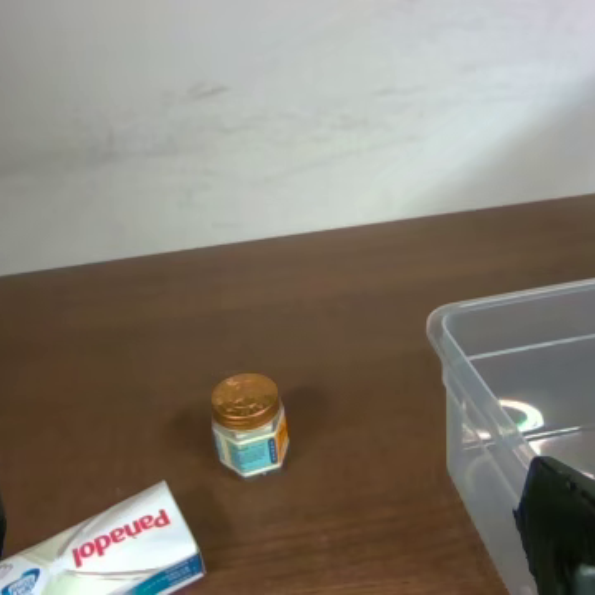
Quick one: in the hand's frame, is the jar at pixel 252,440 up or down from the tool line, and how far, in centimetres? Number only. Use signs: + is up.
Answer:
-14
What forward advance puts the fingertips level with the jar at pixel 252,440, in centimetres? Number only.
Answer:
17
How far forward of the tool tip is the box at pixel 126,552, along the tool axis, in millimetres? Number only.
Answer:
107
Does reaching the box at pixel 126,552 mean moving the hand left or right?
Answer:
left
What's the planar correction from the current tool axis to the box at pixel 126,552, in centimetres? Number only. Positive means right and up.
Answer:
(-7, -15)
